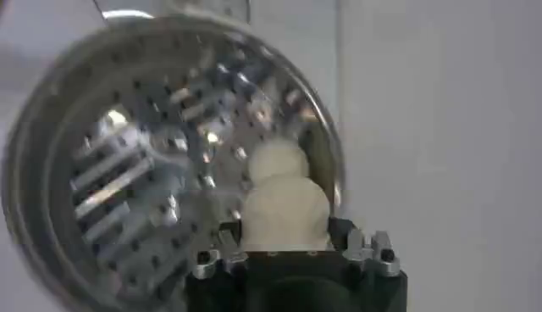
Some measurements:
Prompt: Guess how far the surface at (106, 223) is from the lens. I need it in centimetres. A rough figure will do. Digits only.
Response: 26

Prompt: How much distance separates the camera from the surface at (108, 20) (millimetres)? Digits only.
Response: 464

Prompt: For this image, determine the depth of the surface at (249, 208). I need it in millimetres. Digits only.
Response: 197

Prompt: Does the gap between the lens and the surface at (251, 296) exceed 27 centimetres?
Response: No.

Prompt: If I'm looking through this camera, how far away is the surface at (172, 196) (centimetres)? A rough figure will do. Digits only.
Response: 30

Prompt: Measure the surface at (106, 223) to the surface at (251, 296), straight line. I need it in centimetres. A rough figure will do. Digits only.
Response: 22

